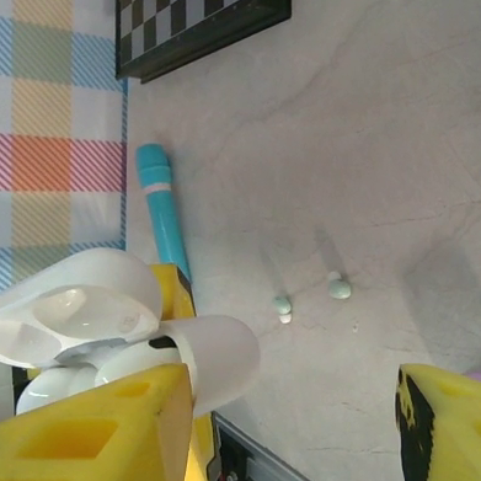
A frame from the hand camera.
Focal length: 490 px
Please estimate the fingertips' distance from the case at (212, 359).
Estimated at 19 millimetres.
